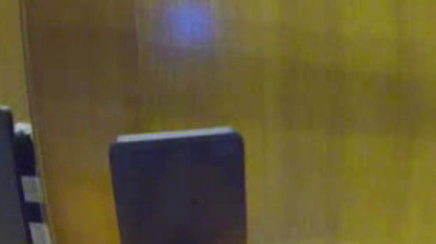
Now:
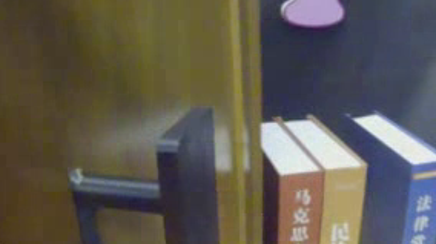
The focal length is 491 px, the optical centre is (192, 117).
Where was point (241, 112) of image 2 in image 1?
out of view
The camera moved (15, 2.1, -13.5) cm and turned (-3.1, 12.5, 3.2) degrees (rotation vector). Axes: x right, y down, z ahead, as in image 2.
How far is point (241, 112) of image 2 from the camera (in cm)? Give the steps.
Match in image 1: out of view, so can't triangulate
Depth by eye ≈ 37.3 cm
